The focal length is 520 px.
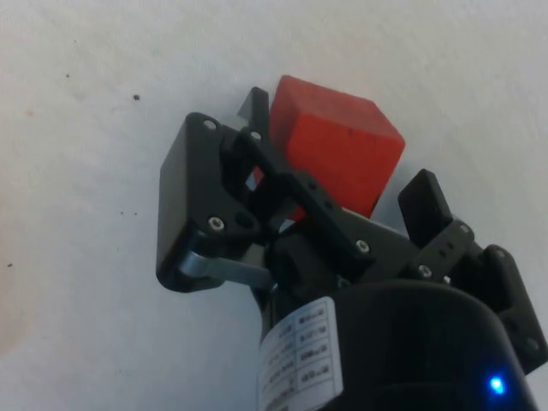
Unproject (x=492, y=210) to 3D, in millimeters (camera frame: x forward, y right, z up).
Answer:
(308, 127, 3)

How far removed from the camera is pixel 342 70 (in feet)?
0.82

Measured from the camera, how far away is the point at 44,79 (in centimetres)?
23.1

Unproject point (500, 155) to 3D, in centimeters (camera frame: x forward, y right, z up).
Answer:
(28.9, 12.4, 3.3)

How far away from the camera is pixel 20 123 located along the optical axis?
24.0cm

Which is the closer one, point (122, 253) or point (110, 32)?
point (110, 32)

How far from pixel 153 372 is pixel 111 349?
0.03m

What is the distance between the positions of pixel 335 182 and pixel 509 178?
0.13 m

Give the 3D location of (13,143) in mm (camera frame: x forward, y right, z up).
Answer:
(244, -122, 33)

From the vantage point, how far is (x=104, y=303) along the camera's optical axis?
0.30 m

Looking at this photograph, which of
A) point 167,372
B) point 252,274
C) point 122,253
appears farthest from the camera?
point 167,372

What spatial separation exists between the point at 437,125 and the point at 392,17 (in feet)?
0.21

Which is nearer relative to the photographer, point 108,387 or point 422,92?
point 422,92

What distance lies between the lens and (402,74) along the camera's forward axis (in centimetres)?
25.6

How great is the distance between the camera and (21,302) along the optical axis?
0.953ft

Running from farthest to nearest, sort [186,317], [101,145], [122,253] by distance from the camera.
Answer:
[186,317] > [122,253] > [101,145]

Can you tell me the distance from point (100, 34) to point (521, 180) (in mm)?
235

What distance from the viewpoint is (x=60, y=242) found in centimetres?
27.5

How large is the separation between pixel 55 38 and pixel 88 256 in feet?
0.37

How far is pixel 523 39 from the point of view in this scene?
25.6 cm

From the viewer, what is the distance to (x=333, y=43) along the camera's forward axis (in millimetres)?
242

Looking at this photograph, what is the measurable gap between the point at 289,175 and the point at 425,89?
0.405 feet
